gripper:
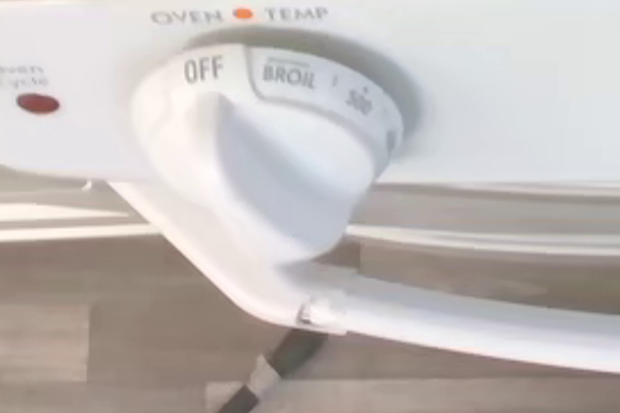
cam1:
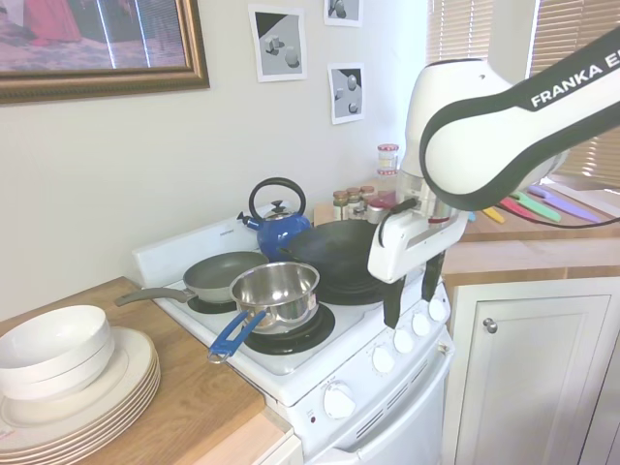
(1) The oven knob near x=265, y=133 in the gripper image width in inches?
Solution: ~2.2 inches.
